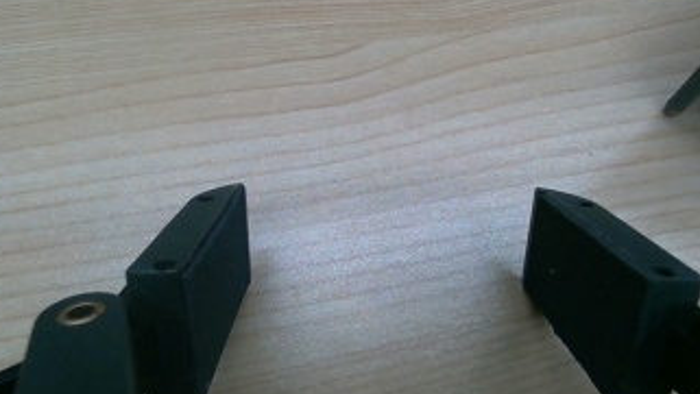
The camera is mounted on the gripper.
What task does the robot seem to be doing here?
No clear task; the gripper is over a mostly bare surface
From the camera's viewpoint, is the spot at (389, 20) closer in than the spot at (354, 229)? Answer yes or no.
No.
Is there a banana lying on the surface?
No, there is no banana in view.
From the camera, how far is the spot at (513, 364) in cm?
10.0 cm or so.
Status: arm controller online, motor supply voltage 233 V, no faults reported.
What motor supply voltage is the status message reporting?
233 V
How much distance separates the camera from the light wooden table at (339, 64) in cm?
It's roughly 14.0 cm from the lens.
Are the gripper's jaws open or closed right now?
The gripper is open, with a clear gap between its jaws.
